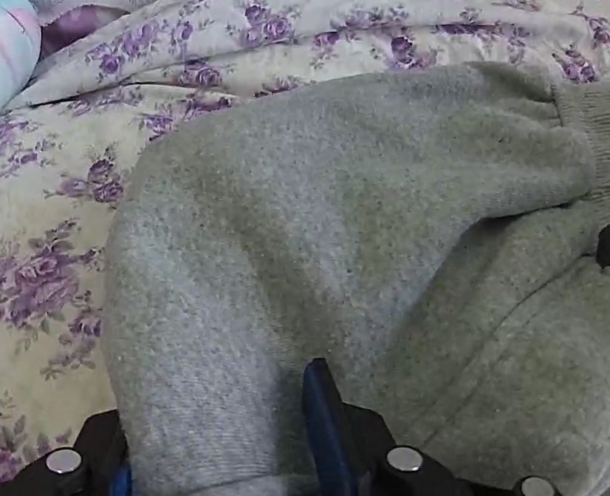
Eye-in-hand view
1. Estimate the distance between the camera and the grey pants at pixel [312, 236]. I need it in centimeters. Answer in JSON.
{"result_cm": 13.1}
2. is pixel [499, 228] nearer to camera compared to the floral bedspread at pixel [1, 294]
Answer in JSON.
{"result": true}
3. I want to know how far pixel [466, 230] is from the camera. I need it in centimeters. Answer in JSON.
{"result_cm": 13.6}
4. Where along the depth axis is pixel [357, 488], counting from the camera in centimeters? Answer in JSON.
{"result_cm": 7.3}
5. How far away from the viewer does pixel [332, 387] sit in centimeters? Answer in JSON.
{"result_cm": 10.4}
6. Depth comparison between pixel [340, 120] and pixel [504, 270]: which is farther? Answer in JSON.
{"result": "pixel [340, 120]"}
